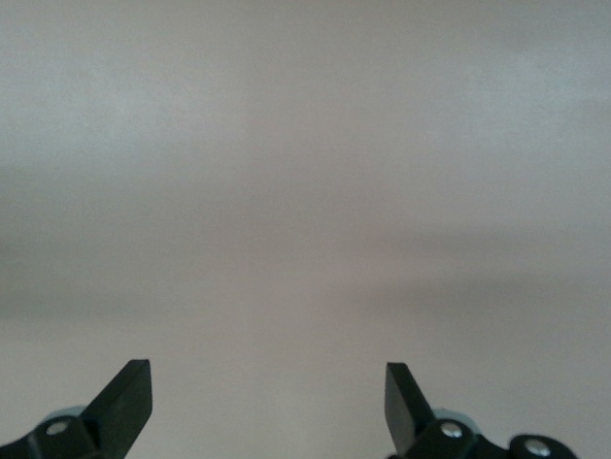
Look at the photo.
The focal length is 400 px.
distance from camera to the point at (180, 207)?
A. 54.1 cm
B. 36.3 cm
A. 54.1 cm
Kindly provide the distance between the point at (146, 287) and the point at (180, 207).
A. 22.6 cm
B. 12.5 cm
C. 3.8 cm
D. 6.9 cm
B. 12.5 cm
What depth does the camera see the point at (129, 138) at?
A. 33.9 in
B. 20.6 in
B. 20.6 in
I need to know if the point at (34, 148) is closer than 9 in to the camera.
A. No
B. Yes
A. No
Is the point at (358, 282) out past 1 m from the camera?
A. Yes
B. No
B. No
